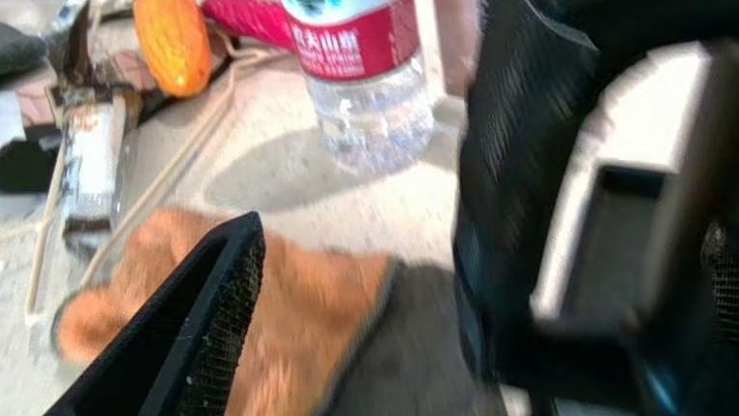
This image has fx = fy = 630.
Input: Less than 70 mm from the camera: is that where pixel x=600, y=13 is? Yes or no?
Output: no
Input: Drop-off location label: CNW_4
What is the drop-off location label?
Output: CNW_4
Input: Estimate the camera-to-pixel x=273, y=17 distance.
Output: around 441 mm
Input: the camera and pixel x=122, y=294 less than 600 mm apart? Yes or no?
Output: yes
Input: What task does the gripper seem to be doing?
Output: Possibly picking up or moving a cloth
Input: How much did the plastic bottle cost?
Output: The photo can't show what the bottle cost.
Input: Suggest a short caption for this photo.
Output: Gripper above a cluttered surface
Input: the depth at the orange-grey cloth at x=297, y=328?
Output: around 239 mm
